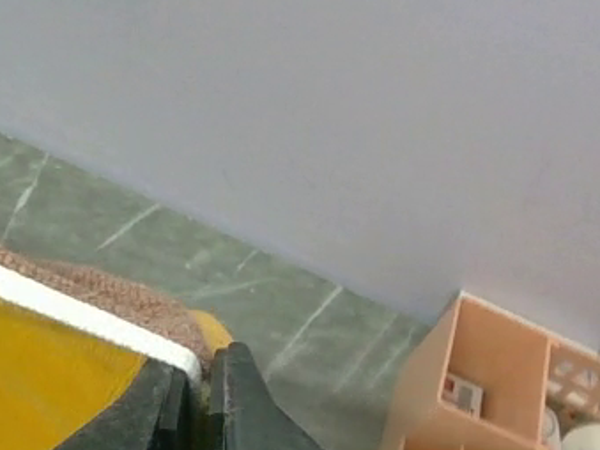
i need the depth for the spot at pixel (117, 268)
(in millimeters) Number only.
527

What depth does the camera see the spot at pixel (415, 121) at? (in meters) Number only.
0.477

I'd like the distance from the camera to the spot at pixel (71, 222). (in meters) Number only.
0.538

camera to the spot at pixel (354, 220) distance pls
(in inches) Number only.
21.5

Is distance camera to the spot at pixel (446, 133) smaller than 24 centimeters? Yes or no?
No.

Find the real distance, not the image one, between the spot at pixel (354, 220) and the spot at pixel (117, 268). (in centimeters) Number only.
16.9

